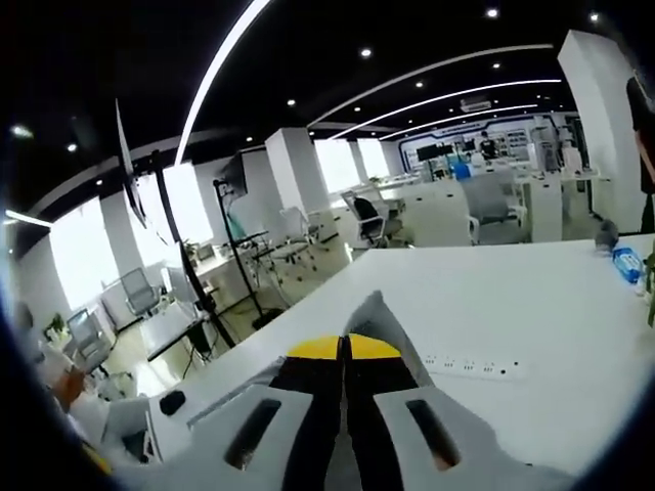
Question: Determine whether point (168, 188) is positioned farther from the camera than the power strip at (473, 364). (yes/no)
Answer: Yes

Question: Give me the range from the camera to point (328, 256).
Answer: The camera sees point (328, 256) at a depth of 375.5 centimetres.

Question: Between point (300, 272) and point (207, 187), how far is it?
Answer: The real-world distance between point (207, 187) and point (300, 272) is approximately 309.8 centimetres.

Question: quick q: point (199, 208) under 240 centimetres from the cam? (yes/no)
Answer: No

